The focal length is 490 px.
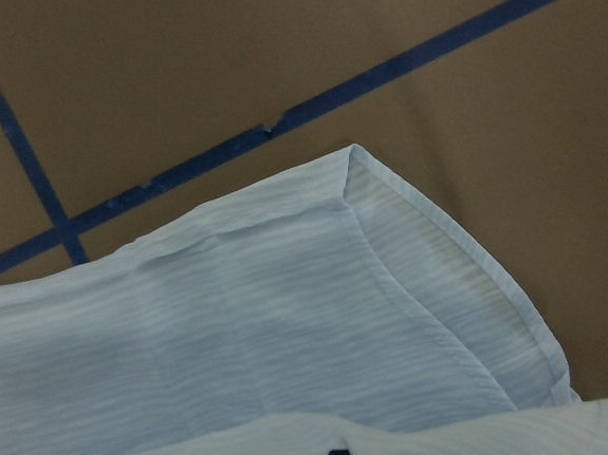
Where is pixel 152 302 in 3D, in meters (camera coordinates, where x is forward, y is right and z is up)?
(0.261, -0.080, -0.040)

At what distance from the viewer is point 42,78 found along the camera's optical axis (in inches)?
9.93

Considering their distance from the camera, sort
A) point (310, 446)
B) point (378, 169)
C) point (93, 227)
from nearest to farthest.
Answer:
point (310, 446), point (378, 169), point (93, 227)

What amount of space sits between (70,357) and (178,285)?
0.245 ft

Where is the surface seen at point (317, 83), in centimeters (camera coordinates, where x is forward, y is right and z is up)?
(23.8, 0.7, 7.1)

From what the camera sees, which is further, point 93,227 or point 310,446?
point 93,227

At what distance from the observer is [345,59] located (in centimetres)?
23.4

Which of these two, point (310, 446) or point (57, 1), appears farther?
point (57, 1)

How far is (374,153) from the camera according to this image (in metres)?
0.240

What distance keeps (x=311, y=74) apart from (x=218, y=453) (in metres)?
0.174

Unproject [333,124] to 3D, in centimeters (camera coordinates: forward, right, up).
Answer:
(24.0, 1.5, 5.1)

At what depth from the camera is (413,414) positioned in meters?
0.257

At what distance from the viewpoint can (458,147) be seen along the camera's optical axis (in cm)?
23.4

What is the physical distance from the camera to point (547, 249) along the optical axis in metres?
0.237

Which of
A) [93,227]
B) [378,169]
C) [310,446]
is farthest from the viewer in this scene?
[93,227]

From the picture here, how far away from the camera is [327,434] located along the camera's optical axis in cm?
18.1

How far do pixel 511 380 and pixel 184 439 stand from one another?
174mm

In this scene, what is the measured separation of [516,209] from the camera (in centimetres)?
23.6

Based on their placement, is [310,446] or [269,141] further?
[269,141]

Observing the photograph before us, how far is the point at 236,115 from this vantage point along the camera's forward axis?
0.245 m

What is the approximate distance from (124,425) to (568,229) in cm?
25.5

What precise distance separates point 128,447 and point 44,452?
0.160 ft

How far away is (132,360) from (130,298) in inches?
1.37
